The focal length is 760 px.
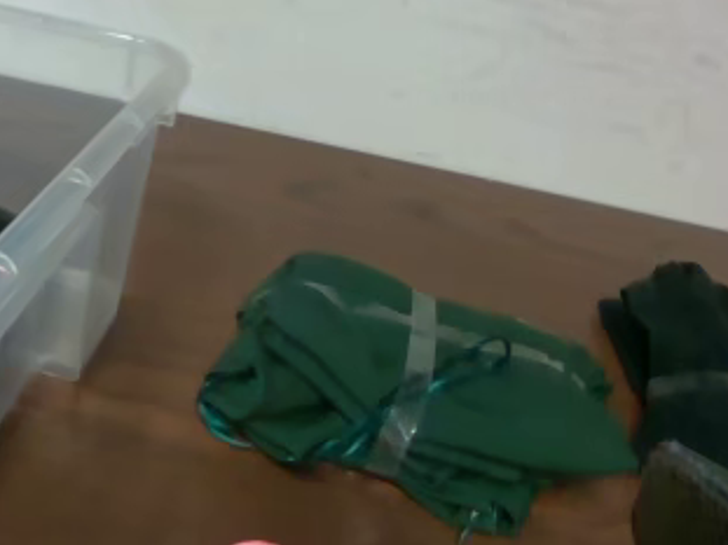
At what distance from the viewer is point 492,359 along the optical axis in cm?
34.7

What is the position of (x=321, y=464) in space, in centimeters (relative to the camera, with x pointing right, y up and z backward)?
(-1.9, -8.3, -33.6)

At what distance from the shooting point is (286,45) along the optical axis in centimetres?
57.6

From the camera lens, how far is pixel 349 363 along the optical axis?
326 millimetres

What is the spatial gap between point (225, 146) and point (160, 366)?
10.15 inches

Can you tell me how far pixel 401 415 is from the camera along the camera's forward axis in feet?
1.04

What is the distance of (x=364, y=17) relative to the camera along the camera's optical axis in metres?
0.57

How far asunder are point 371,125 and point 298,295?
0.28 metres

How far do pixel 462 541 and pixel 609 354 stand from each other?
0.19 meters

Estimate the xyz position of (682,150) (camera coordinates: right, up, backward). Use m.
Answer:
(0.247, 0.097, -0.630)

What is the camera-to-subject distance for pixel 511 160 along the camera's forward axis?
63.1 centimetres

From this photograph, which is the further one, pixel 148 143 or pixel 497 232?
pixel 497 232

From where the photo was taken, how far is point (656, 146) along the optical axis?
0.63 meters

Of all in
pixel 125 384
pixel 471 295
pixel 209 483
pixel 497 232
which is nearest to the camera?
pixel 209 483

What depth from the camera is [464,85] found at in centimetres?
59.6

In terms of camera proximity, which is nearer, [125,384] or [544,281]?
[125,384]

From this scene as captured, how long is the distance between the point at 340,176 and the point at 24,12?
0.29 m

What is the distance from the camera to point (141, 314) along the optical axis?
0.39 metres

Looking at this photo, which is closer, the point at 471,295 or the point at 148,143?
the point at 148,143

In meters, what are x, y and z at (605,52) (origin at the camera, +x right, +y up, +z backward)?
(0.177, 0.165, -0.585)

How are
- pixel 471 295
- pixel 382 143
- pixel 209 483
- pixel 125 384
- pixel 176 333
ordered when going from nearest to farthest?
pixel 209 483 < pixel 125 384 < pixel 176 333 < pixel 471 295 < pixel 382 143

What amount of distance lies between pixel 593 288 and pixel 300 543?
304 mm

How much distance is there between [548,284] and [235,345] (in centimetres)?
25.5
